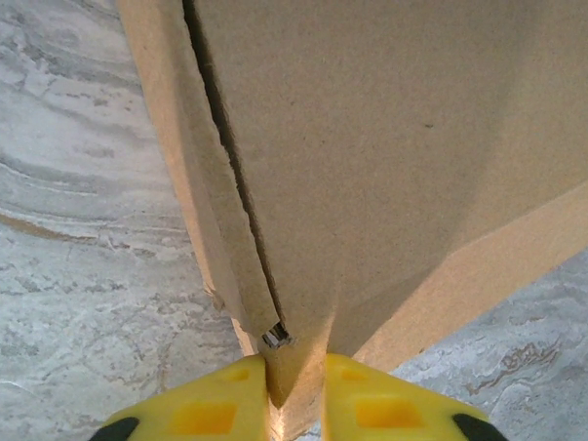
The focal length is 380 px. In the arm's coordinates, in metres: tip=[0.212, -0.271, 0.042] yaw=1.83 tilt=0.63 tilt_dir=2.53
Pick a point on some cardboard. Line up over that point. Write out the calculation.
Cardboard: pixel (380, 161)
Going straight down, the gripper lands at: (292, 378)
Gap right in the image ≈ 0.018 m
Gap up in the image ≈ 0.052 m
Image right, in the arm's axes = (cos(yaw), sin(yaw)) = (cos(1.83), sin(1.83)) = (-0.256, 0.967)
Image up, in the arm's axes = (-sin(yaw), cos(yaw)) = (-0.967, -0.256)
Move = gap right × image right + gap up × image up = 0.018 × (-0.256, 0.967) + 0.052 × (-0.967, -0.256) = (-0.055, 0.004) m
Target = tip + move = (0.212, -0.271) + (-0.055, 0.004) = (0.157, -0.267) m
Distance to move = √((-0.055)² + 0.004²) = 0.055 m
Lined up before the move (within 0.02 m)? 0.055 ≥ 0.02, so no
